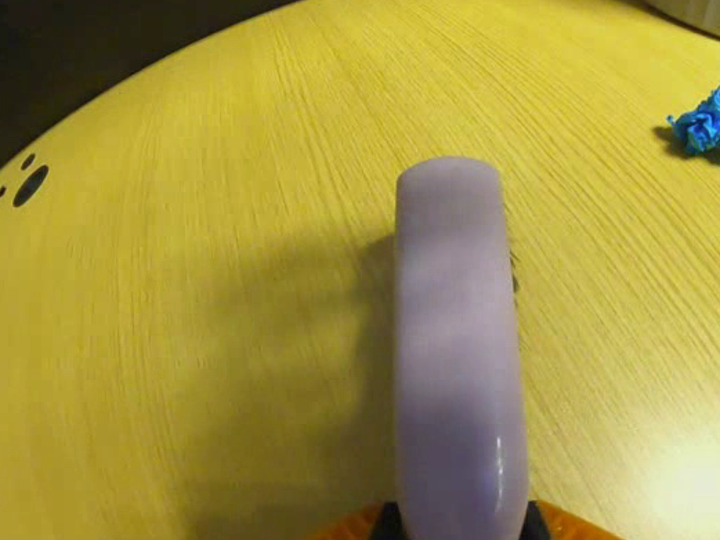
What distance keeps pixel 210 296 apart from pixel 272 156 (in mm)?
95

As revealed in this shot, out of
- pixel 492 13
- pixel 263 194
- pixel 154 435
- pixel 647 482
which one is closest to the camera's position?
pixel 647 482

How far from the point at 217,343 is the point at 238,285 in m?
0.03

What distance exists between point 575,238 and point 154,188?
0.24 metres

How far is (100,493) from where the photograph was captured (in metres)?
0.16

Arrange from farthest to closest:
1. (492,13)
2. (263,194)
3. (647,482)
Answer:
(492,13)
(263,194)
(647,482)

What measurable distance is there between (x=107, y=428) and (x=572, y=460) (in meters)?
0.21

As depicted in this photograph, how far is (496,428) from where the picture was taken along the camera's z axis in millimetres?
98

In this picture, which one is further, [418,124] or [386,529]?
[418,124]

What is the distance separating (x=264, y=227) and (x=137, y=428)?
12.4cm

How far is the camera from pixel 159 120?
0.30 metres

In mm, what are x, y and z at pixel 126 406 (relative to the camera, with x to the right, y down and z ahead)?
(-115, 69, 182)

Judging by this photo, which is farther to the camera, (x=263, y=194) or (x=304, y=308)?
(x=263, y=194)

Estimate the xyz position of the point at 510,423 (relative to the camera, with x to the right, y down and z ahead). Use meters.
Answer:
(0.037, 0.043, 0.099)

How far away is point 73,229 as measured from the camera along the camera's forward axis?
26.5 cm

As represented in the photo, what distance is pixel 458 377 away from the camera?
105 millimetres

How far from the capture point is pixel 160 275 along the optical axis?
215mm

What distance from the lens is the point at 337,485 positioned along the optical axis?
0.14m

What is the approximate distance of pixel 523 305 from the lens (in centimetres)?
15.7

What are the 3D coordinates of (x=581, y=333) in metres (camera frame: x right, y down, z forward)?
(0.080, 0.026, 0.145)

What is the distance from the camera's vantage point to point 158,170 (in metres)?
0.27

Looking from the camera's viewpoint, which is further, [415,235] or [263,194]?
[263,194]

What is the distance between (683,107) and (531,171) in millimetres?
121
